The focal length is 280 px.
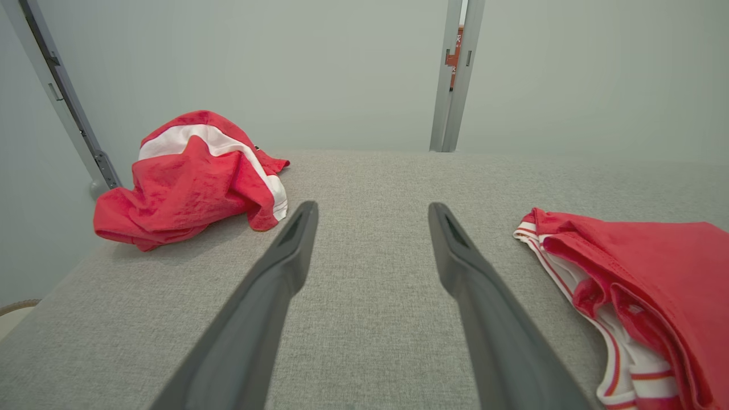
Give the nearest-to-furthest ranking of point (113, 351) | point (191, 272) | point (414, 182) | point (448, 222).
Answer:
point (448, 222), point (113, 351), point (191, 272), point (414, 182)

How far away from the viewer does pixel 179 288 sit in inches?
9.18

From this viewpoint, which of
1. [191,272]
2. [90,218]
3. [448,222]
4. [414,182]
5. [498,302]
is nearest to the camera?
[498,302]

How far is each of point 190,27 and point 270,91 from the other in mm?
227

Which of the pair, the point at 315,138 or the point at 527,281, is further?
the point at 315,138

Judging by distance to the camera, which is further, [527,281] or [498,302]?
[527,281]

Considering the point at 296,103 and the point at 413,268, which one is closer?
the point at 413,268

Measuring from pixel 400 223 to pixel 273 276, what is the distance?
0.761 ft

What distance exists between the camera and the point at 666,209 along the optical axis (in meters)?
0.322

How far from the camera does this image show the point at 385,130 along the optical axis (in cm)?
76.9

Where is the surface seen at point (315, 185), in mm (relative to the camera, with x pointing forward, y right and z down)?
(366, -64, -14)

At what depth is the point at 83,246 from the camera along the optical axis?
59.0 centimetres

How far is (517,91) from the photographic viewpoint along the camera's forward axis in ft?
2.329

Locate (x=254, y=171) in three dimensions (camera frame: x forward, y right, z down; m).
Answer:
(0.291, -0.115, -0.027)

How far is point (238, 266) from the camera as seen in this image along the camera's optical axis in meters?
0.252

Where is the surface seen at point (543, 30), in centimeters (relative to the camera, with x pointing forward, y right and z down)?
(63.3, 42.2, -39.1)

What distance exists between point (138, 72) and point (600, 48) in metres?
1.160

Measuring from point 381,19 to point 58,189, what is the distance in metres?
0.779

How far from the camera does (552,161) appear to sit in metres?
0.450

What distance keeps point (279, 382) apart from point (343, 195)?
20.7cm

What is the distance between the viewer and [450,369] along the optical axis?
0.596 ft

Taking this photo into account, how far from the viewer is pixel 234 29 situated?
0.643 metres

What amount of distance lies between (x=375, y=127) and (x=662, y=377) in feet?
2.289
